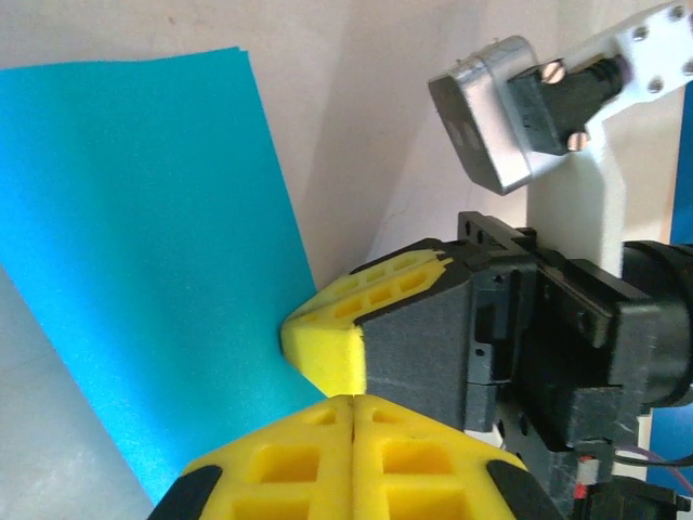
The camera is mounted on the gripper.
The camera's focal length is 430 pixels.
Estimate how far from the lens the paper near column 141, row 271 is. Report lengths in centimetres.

Maybe 11.0 centimetres.

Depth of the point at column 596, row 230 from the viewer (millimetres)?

Close to 129 millimetres.

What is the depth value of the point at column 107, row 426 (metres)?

0.107 metres.

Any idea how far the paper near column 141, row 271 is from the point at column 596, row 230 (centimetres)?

I get 13.2 centimetres.

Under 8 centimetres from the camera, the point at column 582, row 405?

no

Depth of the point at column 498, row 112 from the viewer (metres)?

0.126 metres from the camera.

